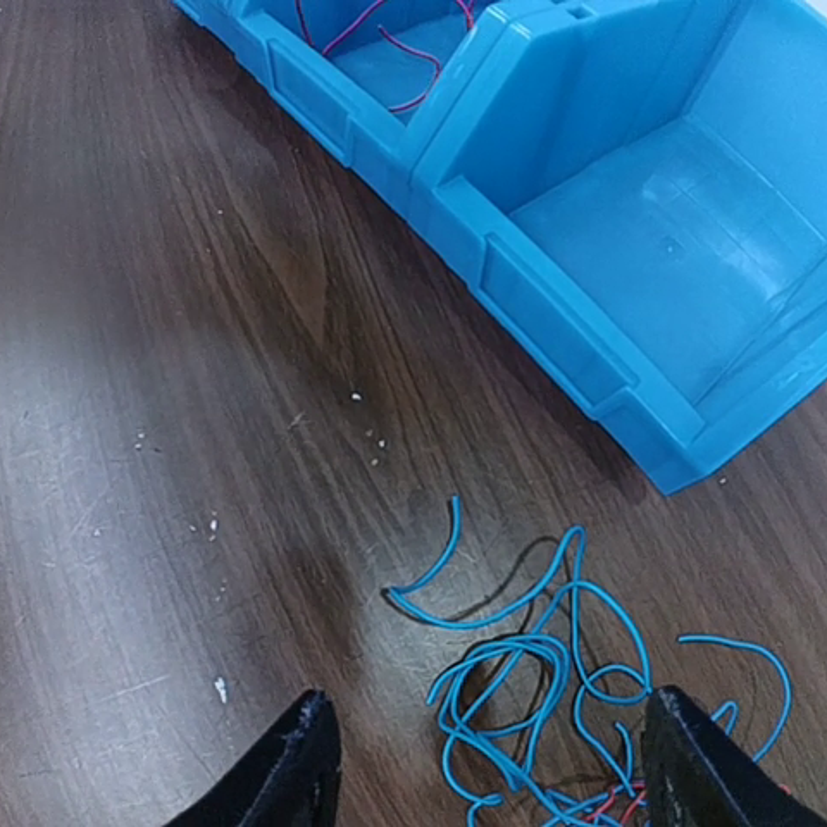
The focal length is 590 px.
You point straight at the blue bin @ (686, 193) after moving 11.2 cm to the right and 7.8 cm up.
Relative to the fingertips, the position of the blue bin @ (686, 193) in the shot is higher.
